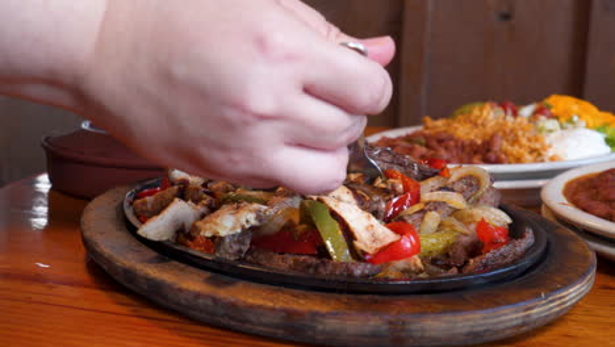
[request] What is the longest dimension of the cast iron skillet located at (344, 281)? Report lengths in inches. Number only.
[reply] 8.8
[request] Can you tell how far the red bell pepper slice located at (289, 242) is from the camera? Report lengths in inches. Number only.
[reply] 24.5
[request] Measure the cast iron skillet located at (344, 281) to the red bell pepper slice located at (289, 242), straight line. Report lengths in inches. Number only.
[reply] 2.4
